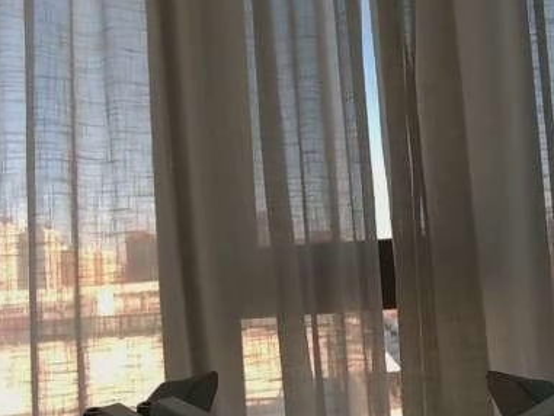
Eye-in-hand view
<question>the camera and the curtains at (295, 156) less than 2000 mm apart?
A) No B) Yes</question>
<answer>B</answer>
<question>Depth of the surface at (256, 332) from the viewer?
A) 903 mm B) 416 mm</question>
<answer>A</answer>
<question>i need the depth for the surface at (432, 37)
A) 1460 mm B) 913 mm C) 571 mm</question>
<answer>B</answer>
<question>what depth is the surface at (326, 76) at
A) 442 mm B) 946 mm C) 207 mm</question>
<answer>B</answer>
<question>How much distance separates the camera from the surface at (29, 169)?
A) 945 mm B) 1902 mm C) 469 mm D) 3831 mm</question>
<answer>A</answer>
<question>distance from camera to the surface at (538, 329)?
A) 844 mm B) 337 mm C) 534 mm D) 213 mm</question>
<answer>A</answer>
